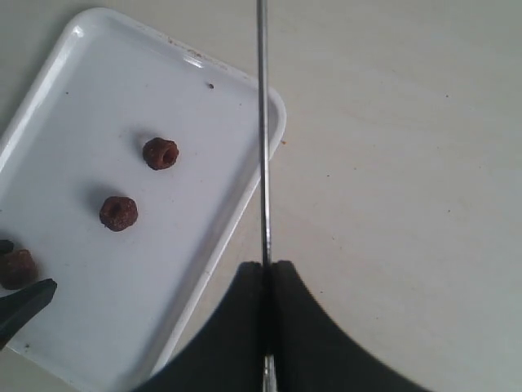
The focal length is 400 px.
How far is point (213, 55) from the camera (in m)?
0.32
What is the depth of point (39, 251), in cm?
31.3
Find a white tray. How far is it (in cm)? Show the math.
Pixel: (117, 86)
Edge pixels: (30, 358), (187, 47)
Size in the image = √((187 - 30)² + (358 - 47)²) = 348 px
True size ≈ 26.2 cm
Depth = focal length × true size / size in the image = 400 × 26.2 / 348 = 30.1 cm
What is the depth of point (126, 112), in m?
0.32
